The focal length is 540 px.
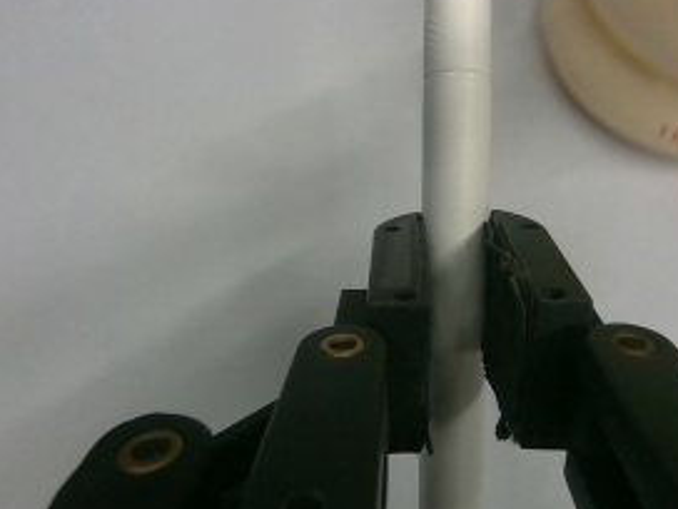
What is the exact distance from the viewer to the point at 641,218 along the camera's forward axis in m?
0.168

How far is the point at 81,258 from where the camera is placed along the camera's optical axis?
18.0cm

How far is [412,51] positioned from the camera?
0.631 ft

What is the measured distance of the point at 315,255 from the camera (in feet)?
0.569

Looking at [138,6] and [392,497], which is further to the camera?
[138,6]

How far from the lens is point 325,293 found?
0.558 ft

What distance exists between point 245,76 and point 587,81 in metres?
0.116

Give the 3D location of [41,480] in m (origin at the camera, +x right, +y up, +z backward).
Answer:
(-0.082, -0.063, -0.162)

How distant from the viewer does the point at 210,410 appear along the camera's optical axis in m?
0.163

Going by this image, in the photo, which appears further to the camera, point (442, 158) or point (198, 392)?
point (198, 392)

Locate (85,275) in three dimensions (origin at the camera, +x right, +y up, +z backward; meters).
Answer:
(-0.077, -0.006, -0.178)

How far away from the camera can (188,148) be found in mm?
188

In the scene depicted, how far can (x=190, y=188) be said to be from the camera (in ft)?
0.603

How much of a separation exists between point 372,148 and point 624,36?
83mm

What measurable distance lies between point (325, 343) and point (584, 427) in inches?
1.43

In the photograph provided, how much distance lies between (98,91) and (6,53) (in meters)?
0.038

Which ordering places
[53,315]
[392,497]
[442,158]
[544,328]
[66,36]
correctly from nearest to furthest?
[544,328] → [442,158] → [392,497] → [53,315] → [66,36]

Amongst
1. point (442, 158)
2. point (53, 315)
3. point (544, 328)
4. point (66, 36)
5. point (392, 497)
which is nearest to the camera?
point (544, 328)

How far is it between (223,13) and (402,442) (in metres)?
0.178

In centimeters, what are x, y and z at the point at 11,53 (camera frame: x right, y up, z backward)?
(-11.5, 7.1, -20.4)

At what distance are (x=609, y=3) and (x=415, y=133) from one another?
0.232 feet

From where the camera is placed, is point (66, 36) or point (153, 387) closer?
point (153, 387)

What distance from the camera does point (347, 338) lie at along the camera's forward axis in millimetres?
73
